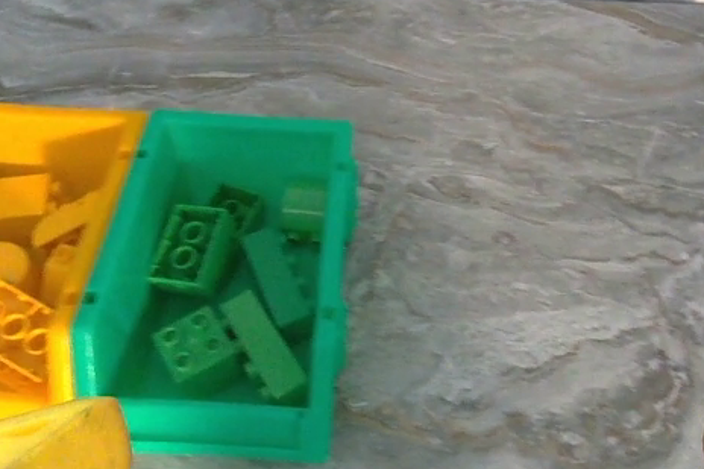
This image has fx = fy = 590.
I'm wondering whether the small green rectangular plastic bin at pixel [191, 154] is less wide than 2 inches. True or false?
False
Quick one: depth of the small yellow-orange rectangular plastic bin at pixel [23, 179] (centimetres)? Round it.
37 centimetres
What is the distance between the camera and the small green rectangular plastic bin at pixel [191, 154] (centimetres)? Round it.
36 centimetres
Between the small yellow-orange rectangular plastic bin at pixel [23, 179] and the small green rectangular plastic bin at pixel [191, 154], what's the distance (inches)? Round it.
4 inches
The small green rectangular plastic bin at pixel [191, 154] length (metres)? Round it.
0.18 metres
